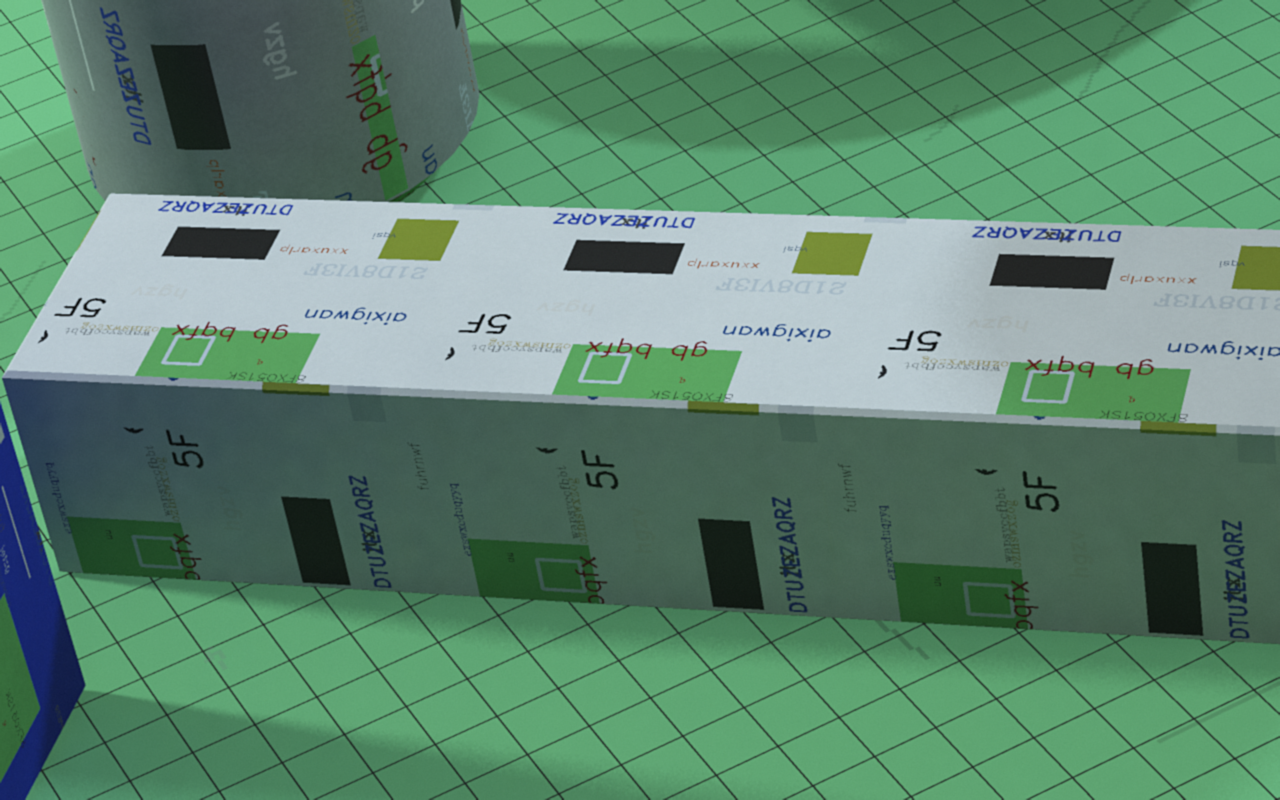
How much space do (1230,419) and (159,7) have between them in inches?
7.62

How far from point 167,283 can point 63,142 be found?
11.4cm

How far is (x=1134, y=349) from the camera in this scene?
0.557 meters

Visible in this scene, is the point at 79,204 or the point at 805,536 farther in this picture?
the point at 79,204

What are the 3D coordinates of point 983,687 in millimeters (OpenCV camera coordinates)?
(48, 40, 564)

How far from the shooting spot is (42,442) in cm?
59.7

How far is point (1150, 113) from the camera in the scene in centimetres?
66.9

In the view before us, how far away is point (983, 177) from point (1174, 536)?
0.121 m

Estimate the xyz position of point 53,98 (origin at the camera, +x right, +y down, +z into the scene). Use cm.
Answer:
(-10.4, -5.3, 72.0)

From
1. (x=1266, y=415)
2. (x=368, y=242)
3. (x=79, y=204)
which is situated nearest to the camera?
(x=1266, y=415)

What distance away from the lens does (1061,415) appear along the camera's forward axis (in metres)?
0.547

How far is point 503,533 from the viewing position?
1.919ft

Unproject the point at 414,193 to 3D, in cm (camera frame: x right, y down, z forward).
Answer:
(-3.8, -3.4, 68.1)

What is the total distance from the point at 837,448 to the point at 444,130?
0.454 feet

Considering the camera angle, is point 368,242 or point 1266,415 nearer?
point 1266,415

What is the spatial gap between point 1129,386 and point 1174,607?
0.034 m

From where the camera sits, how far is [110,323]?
0.596 meters

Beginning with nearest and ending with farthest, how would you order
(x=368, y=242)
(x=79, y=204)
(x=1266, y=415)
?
(x=1266, y=415) < (x=368, y=242) < (x=79, y=204)

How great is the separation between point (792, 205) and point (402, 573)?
106mm

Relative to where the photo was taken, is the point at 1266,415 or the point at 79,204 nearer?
the point at 1266,415

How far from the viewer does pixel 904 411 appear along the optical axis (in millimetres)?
553

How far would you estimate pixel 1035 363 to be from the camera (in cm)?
55.7

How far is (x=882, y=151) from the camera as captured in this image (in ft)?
2.201
